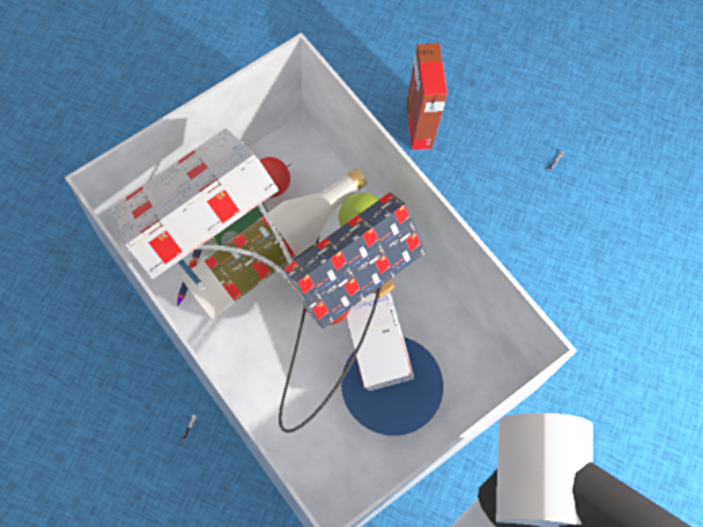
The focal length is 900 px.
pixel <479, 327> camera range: 1.40 m.
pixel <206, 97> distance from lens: 1.29 m.
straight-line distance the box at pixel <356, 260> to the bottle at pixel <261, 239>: 0.16 m.
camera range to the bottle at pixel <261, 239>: 1.27 m.
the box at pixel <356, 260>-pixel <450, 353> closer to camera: The box at pixel <356, 260>.
